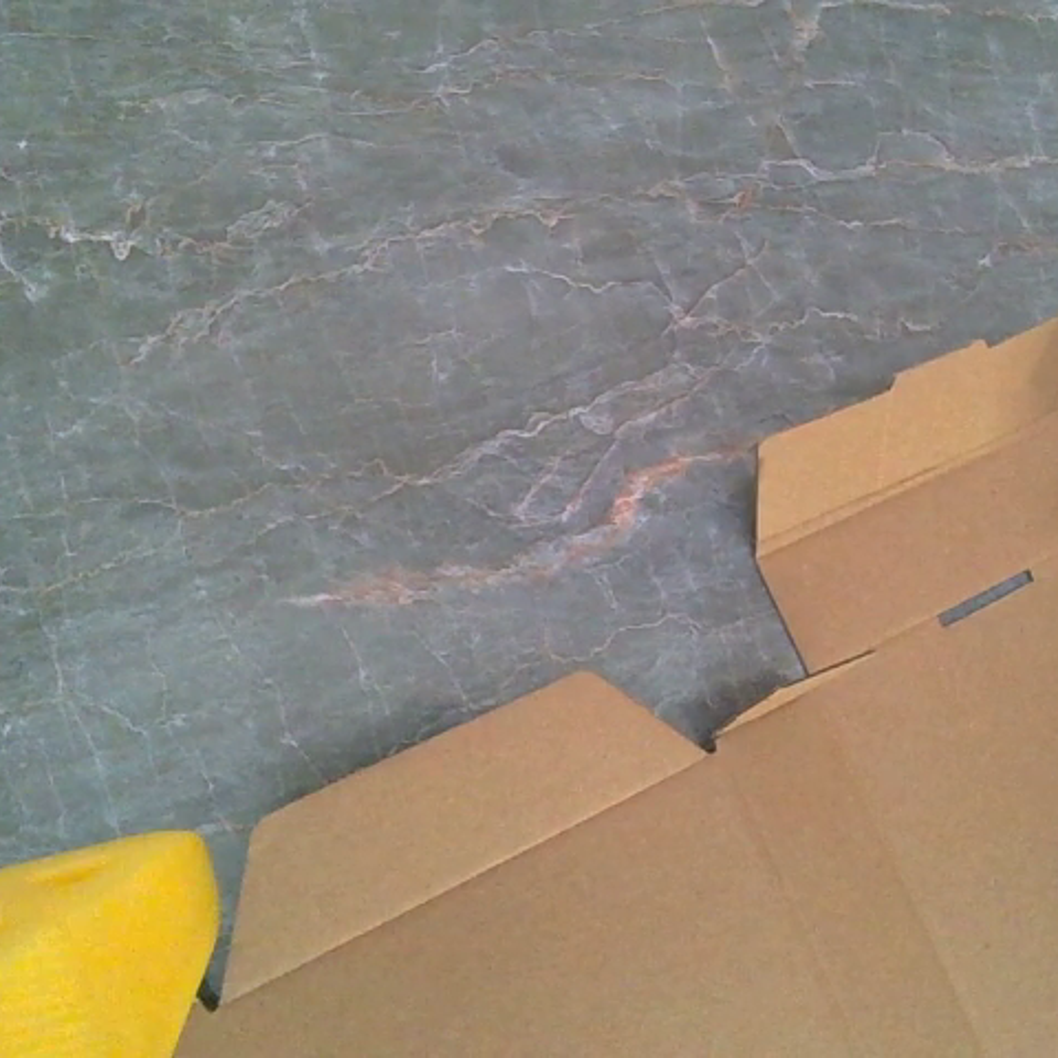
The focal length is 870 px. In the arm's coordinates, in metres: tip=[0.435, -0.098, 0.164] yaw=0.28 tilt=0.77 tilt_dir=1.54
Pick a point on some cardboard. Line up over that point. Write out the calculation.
Cardboard: at (413, 931)
Spot straight below the gripper: (489, 804)
Error right in the image ≈ -0.018 m
Error up in the image ≈ -0.030 m
Image right, in the arm's axes = (cos(yaw), sin(yaw)) = (cos(0.28), sin(0.28)) = (0.961, 0.276)
Image up, in the arm's axes = (-sin(yaw), cos(yaw)) = (-0.276, 0.961)
Move = error right × image right + error up × image up = -0.018 × (0.961, 0.276) + (-0.030) × (-0.276, 0.961) = (-0.009, -0.034) m
Target = tip + move = (0.435, -0.098) + (-0.009, -0.034) = (0.426, -0.132) m
Length of the move = √((-0.009)² + (-0.034)²) = 0.035 m
Lined up before moving (within 0.02 m)? 0.035 ≥ 0.02, so no
